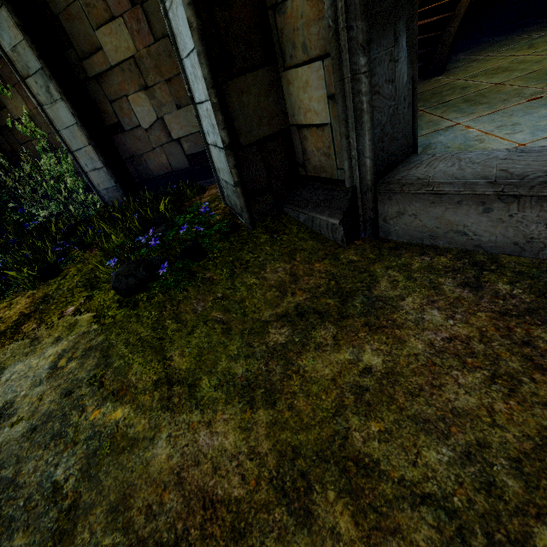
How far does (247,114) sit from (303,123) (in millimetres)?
546

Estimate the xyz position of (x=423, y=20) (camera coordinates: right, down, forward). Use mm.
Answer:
(3565, -6002, 6500)

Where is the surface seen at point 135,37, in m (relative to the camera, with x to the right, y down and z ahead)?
(-2.07, -3.54, 4.10)

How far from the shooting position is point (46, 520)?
4.57 ft

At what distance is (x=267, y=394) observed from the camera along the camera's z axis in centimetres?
165

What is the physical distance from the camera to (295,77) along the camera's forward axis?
244 centimetres

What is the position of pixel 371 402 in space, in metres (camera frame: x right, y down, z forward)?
(0.53, 0.70, 1.48)

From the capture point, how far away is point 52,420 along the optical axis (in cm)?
177

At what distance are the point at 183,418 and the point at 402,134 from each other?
279 centimetres

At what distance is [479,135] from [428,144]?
49 cm

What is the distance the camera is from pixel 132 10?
12.8 feet

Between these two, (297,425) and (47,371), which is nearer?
(297,425)

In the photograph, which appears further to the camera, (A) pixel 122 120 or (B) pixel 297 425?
(A) pixel 122 120

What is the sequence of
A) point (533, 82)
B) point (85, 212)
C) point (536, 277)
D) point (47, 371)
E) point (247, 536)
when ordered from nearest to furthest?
point (247, 536)
point (536, 277)
point (47, 371)
point (533, 82)
point (85, 212)

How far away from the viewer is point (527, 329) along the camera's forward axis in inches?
61.3

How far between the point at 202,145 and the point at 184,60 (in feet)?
6.99

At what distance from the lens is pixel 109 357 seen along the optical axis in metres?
2.07

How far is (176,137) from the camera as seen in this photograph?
15.9ft

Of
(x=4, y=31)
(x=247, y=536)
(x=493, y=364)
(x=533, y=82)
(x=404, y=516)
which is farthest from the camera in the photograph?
(x=4, y=31)

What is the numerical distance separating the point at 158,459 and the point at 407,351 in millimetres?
1550

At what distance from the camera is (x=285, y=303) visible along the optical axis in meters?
2.21

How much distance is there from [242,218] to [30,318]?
8.27 ft

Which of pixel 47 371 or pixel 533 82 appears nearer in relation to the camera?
pixel 47 371
